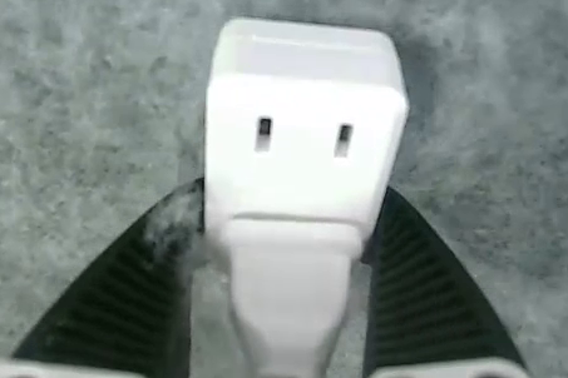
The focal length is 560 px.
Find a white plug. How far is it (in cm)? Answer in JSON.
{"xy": [309, 100], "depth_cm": 8.5}
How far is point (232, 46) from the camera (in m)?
0.09
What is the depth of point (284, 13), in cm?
10.3
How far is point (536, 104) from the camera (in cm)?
11.2
